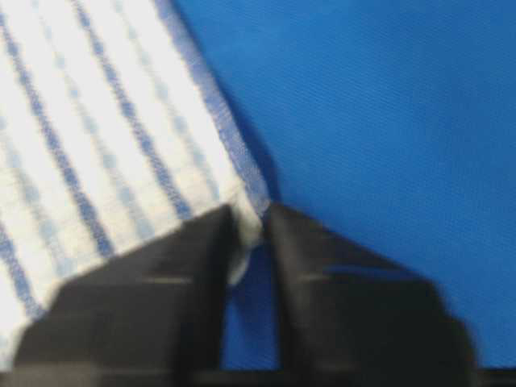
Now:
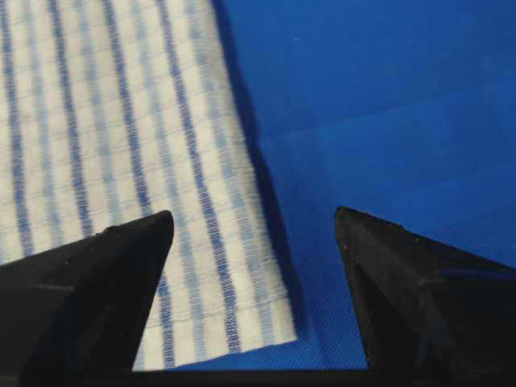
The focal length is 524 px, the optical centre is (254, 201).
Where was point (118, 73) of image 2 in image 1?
out of view
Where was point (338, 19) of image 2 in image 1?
out of view
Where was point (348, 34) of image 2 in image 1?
out of view
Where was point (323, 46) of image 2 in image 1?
out of view
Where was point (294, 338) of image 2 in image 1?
out of view
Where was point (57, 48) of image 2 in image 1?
out of view
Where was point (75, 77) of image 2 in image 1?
out of view
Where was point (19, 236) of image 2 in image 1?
out of view
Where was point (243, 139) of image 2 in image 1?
out of view
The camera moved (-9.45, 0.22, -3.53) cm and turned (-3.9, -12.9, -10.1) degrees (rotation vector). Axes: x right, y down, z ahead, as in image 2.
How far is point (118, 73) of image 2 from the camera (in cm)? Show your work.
Same point in image 1: out of view, so can't triangulate
Depth by eye ≈ 23.0 cm
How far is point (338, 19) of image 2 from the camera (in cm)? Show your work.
Same point in image 1: out of view, so can't triangulate
Depth by eye ≈ 23.2 cm
